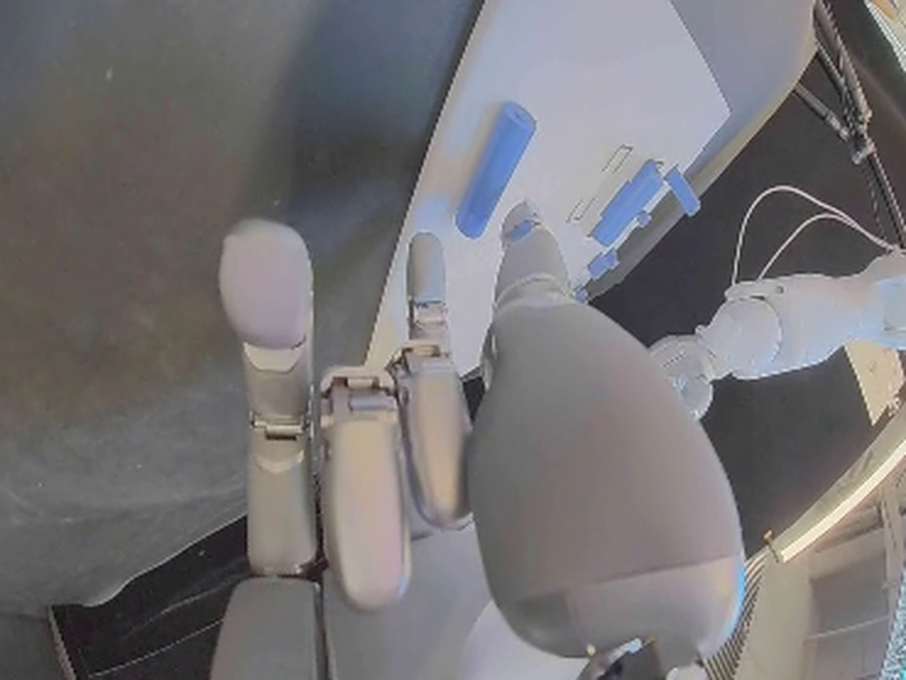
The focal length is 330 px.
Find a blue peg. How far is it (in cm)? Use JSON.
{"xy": [495, 170], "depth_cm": 11.7}
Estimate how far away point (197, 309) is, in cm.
8.8
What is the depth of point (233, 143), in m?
0.061
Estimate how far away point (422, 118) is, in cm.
10.0
